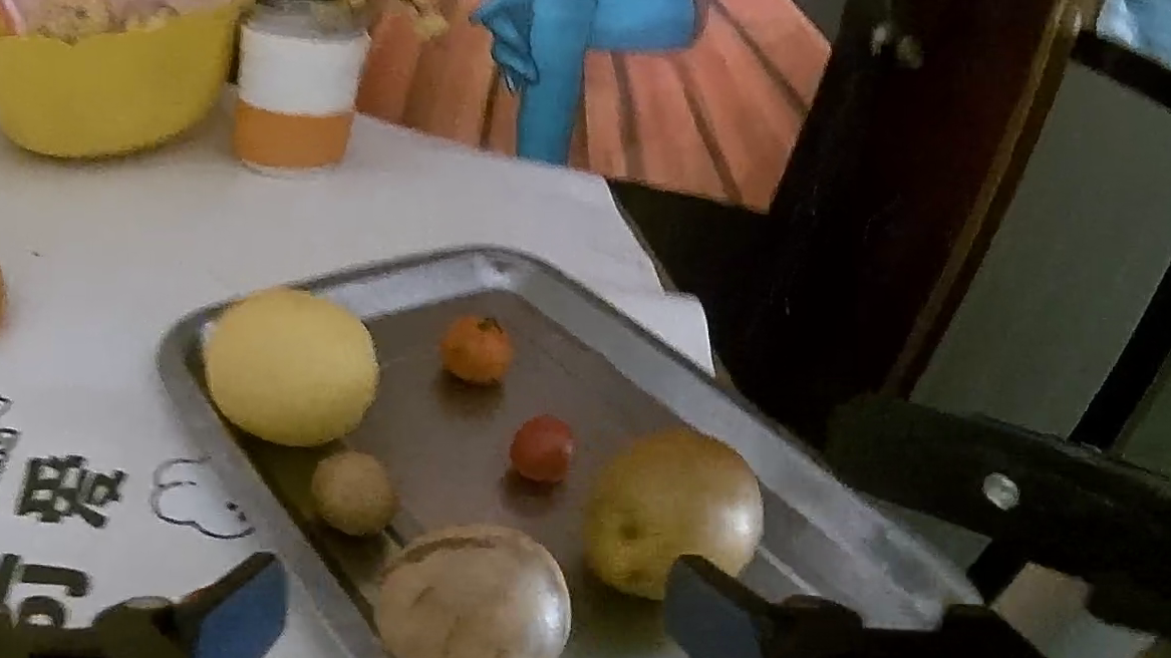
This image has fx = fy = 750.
- Knock the lemon into the pale round fruit at column 477, row 613: which way does the pale round fruit at column 477, row 613 go on camera, left or right?
- right
- After rotating the picture a whole turn, is the pale round fruit at column 477, row 613 on the right or left of the lemon?
- right
